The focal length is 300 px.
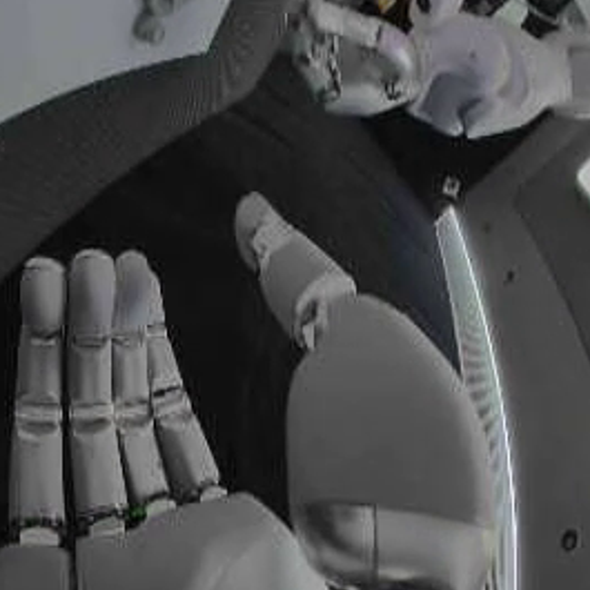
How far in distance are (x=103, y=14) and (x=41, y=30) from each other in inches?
2.03

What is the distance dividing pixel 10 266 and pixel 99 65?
0.165 meters

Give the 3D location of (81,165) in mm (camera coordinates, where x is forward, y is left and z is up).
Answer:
(229, 198, 105)

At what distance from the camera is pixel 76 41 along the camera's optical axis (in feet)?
0.429

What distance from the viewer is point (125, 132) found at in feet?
0.911

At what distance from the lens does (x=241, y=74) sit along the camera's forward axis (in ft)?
1.811

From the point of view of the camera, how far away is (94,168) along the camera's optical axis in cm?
25.7

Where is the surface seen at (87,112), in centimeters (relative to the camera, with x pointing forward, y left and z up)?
(19.2, 16.3, 12.7)

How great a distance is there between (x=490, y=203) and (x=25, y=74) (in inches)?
135.52

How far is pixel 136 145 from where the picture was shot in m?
0.324

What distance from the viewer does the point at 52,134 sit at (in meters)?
0.164

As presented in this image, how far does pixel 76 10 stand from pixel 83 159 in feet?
0.457

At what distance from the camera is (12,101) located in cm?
10.7

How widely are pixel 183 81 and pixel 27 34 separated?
0.265 m

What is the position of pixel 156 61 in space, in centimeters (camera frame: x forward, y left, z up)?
(24.0, 12.3, 18.7)

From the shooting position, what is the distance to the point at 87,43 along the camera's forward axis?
14.2 centimetres

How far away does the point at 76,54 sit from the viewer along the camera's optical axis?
0.138 m

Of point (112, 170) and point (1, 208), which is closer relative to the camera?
point (1, 208)

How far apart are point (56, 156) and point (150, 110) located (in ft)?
0.473
